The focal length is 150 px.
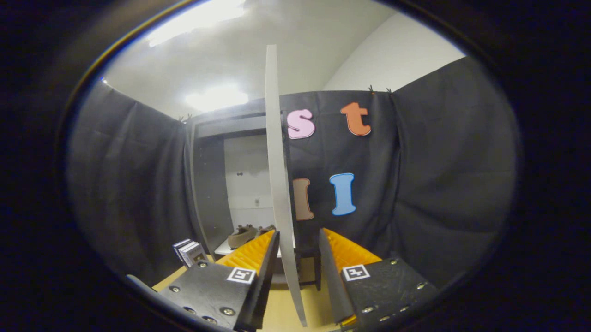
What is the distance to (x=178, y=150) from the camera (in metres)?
0.908

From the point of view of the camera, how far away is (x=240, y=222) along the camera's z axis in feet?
2.401

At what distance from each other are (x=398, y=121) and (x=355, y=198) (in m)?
0.600

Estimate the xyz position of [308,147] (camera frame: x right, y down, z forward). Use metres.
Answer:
(0.046, -0.153, 0.806)

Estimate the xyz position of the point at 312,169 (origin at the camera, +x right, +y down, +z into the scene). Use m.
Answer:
(0.069, -0.013, 0.800)

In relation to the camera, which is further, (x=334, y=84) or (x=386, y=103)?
(x=334, y=84)

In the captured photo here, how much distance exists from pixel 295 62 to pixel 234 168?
1530mm

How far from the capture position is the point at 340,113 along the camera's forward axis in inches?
30.83

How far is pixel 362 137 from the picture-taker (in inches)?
30.24

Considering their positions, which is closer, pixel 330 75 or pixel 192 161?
pixel 192 161

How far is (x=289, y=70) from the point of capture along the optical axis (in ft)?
4.681

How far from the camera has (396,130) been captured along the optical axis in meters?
0.729

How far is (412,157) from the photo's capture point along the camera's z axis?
2.145ft

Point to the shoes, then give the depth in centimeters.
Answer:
[249, 234], 57.5 centimeters

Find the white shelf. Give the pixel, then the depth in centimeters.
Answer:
(226, 248), 49.2 centimeters

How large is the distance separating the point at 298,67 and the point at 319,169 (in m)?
1.523

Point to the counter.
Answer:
[281, 304]

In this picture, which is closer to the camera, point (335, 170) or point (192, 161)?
point (192, 161)

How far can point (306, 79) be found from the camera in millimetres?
1610

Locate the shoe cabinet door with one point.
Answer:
(280, 185)

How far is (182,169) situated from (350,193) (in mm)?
1214
